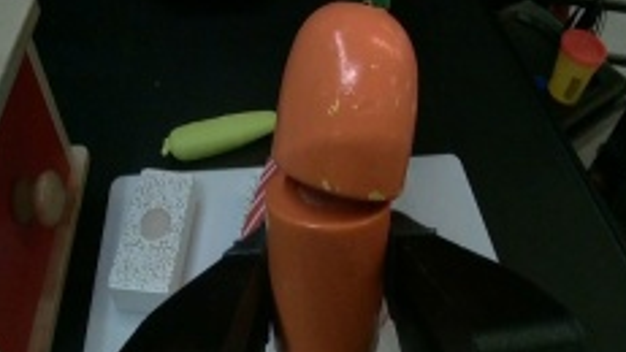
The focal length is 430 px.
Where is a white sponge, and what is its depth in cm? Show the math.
Location: (150, 258)
Endpoints: (123, 235), (184, 248)
Apparent size = sqrt((184 - 123)^2 + (248 - 235)^2) = 62 px
Physical size ≈ 3.8 cm
Distance from the camera = focal length * physical size / apparent size = 430 * 3.8 / 62 = 26.4 cm
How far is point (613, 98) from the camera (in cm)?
80.1
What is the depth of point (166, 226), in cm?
27.1
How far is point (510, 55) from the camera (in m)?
0.45
